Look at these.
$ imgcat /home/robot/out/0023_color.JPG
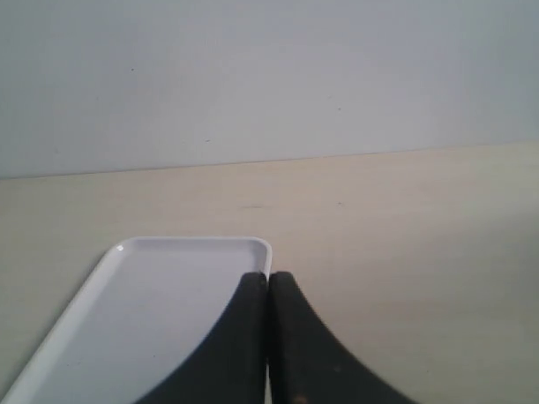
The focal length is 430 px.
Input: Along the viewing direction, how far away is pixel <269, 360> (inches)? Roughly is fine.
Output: 4
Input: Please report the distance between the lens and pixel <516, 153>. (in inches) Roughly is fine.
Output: 26
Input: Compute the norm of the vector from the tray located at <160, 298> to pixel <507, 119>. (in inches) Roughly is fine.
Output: 23
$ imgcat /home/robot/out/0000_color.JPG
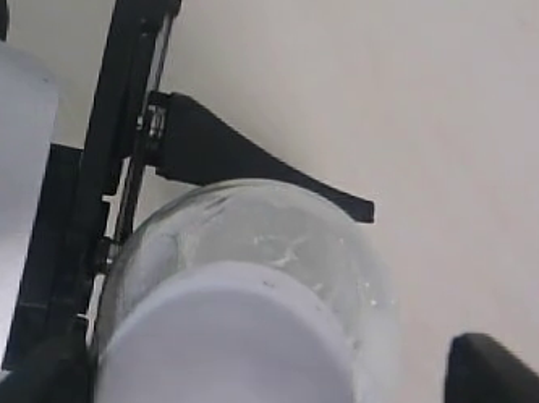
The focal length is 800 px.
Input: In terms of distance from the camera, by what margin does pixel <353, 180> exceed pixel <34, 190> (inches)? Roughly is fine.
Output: 8
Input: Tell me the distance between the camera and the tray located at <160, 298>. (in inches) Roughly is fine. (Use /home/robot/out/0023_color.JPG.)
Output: 18
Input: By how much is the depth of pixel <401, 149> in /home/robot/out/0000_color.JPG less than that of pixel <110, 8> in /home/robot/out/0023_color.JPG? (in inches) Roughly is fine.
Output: 8
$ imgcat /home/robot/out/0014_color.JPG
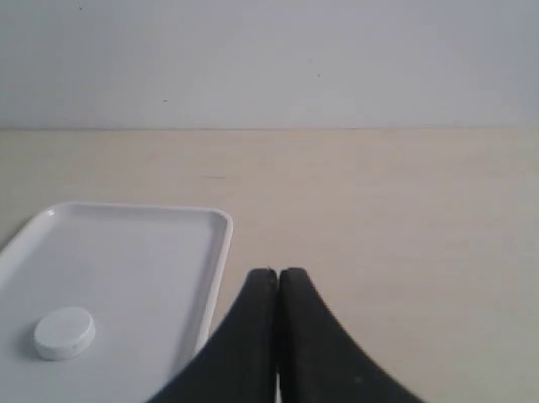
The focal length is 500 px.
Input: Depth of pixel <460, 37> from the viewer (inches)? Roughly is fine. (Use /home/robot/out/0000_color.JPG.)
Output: 14
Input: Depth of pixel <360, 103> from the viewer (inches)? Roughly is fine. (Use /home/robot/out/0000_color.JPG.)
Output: 14
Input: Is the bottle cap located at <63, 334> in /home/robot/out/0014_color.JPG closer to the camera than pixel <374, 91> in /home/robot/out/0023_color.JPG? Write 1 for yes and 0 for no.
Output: 1
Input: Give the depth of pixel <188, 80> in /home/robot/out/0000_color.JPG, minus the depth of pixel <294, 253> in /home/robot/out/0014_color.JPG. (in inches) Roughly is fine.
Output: -3
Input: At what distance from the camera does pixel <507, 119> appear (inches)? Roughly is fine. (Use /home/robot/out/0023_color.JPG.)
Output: 26
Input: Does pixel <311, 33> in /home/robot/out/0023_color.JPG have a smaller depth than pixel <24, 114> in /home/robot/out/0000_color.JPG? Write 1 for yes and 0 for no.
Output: 0
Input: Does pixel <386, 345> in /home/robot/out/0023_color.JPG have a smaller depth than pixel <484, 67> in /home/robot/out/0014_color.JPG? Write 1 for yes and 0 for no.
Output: 1
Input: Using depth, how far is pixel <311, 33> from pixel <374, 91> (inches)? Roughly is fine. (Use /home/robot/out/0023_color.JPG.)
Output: 5
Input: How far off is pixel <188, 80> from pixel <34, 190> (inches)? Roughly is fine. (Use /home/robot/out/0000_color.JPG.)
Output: 9
